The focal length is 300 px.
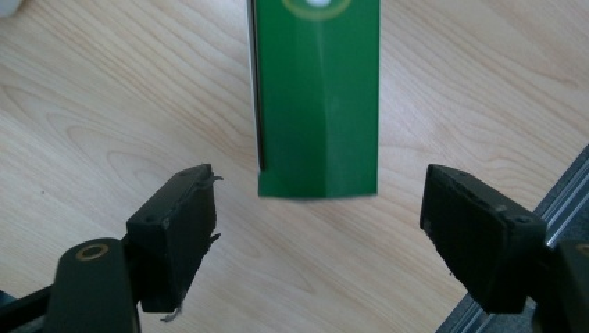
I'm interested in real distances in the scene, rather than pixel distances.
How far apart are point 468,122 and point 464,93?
0.021 m

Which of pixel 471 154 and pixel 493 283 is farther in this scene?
pixel 471 154

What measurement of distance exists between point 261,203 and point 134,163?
0.091 metres

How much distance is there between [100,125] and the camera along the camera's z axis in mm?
200

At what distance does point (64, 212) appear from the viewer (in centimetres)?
20.7

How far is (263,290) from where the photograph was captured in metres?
0.223

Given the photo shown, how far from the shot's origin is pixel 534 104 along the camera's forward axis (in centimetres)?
21.3

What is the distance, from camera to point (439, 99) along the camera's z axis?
0.209m

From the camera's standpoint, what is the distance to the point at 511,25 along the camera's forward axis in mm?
204

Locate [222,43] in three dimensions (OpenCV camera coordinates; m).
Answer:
(-0.046, -0.080, 0.196)

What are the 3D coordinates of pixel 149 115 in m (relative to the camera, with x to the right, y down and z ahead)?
(-0.096, -0.034, 0.200)

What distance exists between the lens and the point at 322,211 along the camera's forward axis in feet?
0.709

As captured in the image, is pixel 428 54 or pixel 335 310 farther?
pixel 335 310

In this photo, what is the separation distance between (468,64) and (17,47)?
296 millimetres

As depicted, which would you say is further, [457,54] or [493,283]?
[457,54]

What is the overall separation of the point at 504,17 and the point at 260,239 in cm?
22.7

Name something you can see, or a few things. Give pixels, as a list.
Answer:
- metal rail [563,188]

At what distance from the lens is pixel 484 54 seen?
20.6 cm
